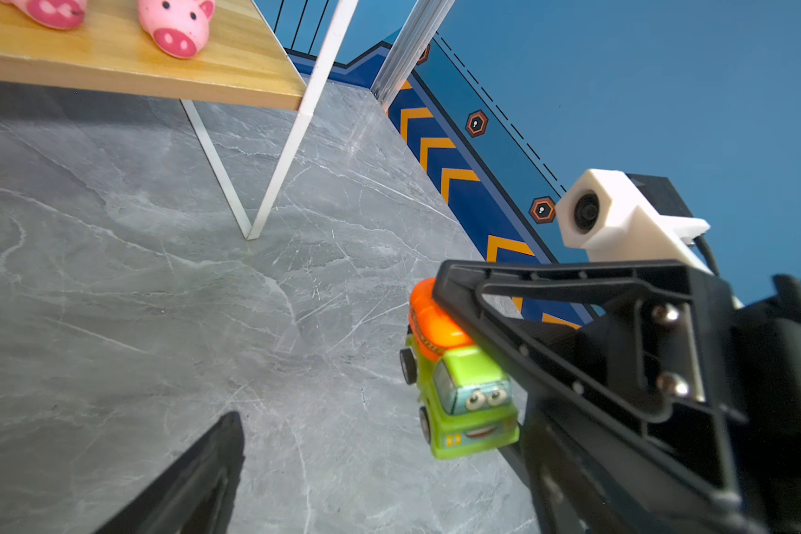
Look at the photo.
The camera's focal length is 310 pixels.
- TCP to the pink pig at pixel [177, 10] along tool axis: 12 cm
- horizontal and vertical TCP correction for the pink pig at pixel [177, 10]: Left 10 cm; up 12 cm
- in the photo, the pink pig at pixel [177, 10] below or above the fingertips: Above
